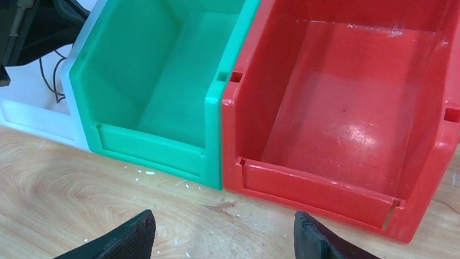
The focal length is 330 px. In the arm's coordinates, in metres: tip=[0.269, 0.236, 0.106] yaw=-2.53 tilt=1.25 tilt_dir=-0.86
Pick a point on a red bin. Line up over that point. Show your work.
Red bin: pixel (343, 109)
Spot straight below the gripper: (266, 251)
Offset right in the image ≈ 0.064 m
Offset up in the image ≈ 0.103 m
Image right, in the arm's axes = (cos(yaw), sin(yaw)) = (cos(-2.53), sin(-2.53)) = (-0.819, -0.574)
Image up, in the arm's axes = (-sin(yaw), cos(yaw)) = (0.574, -0.819)
Move = offset right × image right + offset up × image up = 0.064 × (-0.819, -0.574) + 0.103 × (0.574, -0.819) = (0.007, -0.121) m
Target = tip + move = (0.269, 0.236) + (0.007, -0.121) = (0.276, 0.115) m
Length of the move = √(0.007² + (-0.121)²) = 0.121 m
Lined up before the move (within 0.02 m)? 0.121 ≥ 0.02, so no
